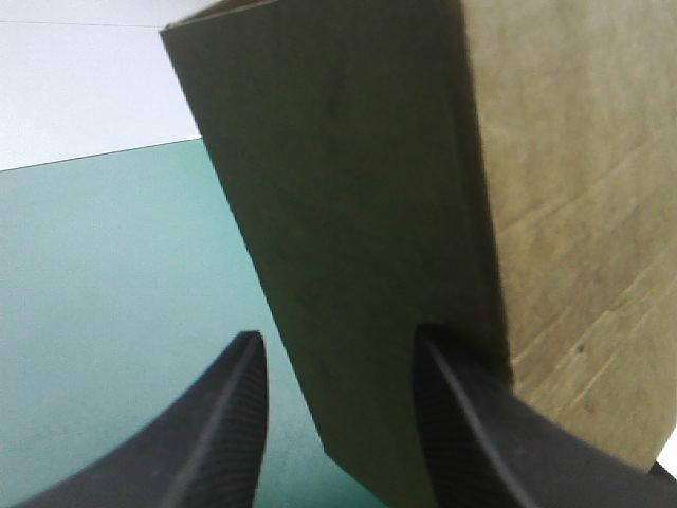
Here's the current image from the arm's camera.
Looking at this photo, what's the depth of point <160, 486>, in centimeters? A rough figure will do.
approx. 6 centimeters
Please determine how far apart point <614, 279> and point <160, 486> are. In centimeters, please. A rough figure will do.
approx. 12 centimeters
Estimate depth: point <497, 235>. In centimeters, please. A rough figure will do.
approx. 10 centimeters
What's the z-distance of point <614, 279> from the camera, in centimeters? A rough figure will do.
approx. 14 centimeters
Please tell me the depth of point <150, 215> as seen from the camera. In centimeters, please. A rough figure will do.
approx. 57 centimeters
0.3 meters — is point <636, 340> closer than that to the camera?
yes
